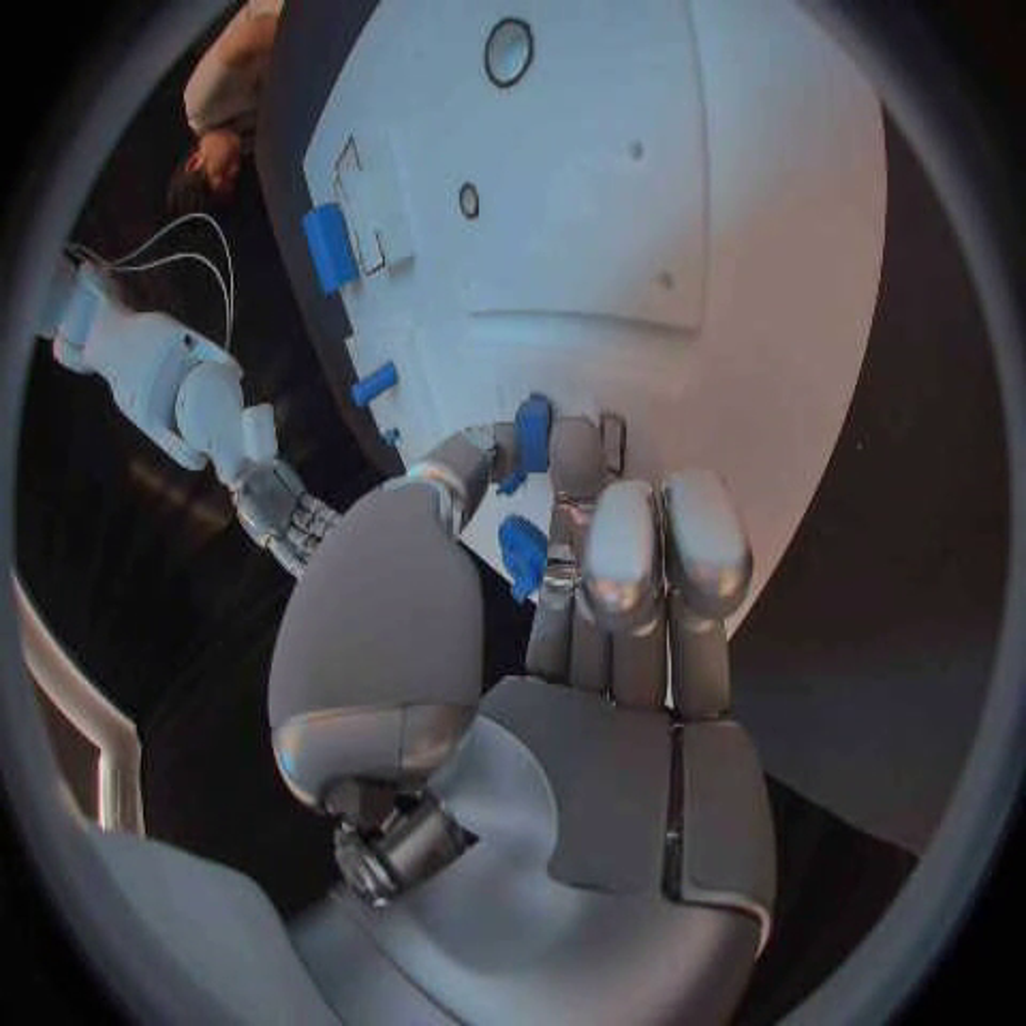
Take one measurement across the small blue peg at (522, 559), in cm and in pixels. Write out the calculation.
True size ≈ 6.5 cm
Edge pixels: (522, 516), (522, 601)
Apparent size = 601 - 516 = 85 px
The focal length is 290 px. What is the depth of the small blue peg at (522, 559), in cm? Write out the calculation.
Depth = focal length * true size / apparent size = 290 * 6.5 / 85 = 22.2 cm
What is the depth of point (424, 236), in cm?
12.4
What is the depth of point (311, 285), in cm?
32.2
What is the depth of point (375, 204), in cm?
11.4
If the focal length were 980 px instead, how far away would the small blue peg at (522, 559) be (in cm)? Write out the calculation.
Depth = focal length * true size / apparent size = 980 * 6.5 / 85 = 74.9 cm
